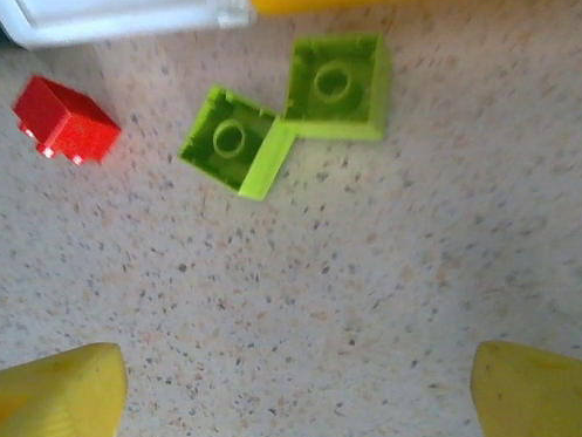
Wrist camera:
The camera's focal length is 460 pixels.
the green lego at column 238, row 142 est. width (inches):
1.4
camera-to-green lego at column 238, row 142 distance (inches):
6.6
